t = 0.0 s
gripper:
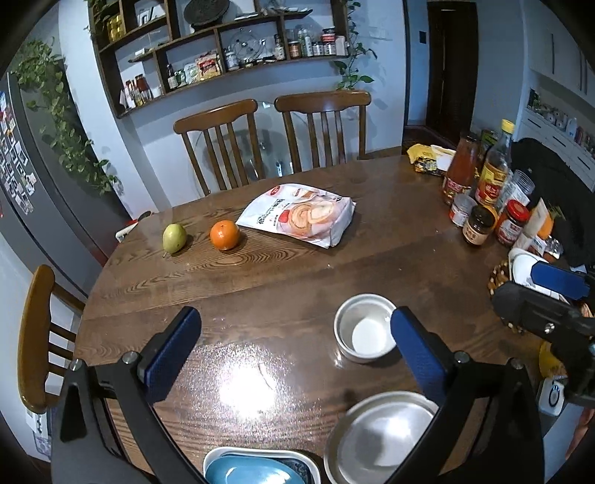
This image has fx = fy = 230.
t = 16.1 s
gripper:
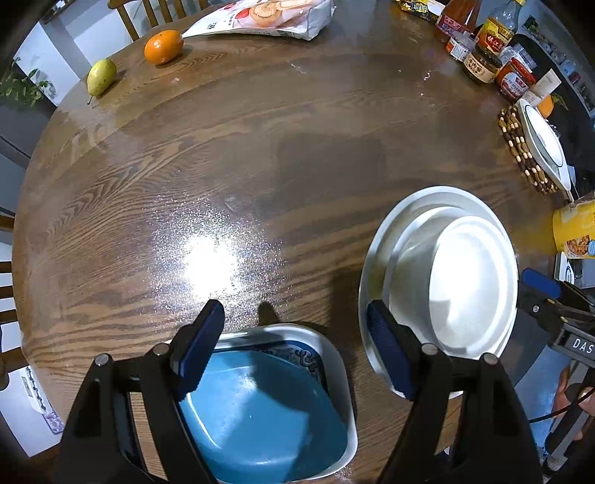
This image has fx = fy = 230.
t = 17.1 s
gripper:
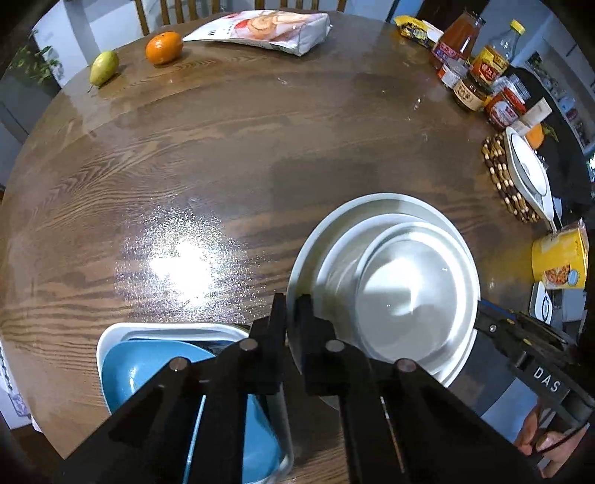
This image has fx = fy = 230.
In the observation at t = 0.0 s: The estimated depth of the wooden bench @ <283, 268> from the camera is 40.4 centimeters.
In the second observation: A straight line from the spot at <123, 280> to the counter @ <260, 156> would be 17.1 centimeters long.
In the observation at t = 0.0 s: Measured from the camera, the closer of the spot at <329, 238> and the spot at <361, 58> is the spot at <329, 238>.
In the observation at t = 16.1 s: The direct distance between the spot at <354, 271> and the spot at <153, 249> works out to 17.0 centimeters.
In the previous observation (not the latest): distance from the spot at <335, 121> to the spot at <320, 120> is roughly 1.4 centimeters
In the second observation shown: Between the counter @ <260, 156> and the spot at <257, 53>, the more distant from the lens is the spot at <257, 53>.
